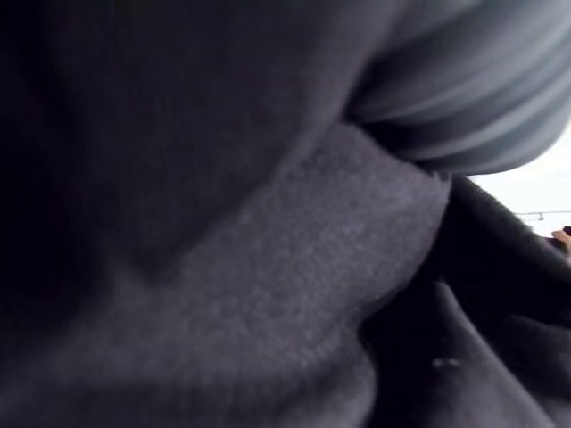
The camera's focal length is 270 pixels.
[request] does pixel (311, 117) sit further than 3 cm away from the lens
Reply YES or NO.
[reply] YES
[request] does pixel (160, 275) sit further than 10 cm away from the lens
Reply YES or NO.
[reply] NO
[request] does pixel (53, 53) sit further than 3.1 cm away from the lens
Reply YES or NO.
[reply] YES
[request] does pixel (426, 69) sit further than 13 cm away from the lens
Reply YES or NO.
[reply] NO
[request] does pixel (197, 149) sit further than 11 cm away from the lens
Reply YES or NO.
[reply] NO
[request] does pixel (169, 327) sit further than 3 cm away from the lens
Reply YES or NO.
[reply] YES
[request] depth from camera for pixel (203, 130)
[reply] 6 cm
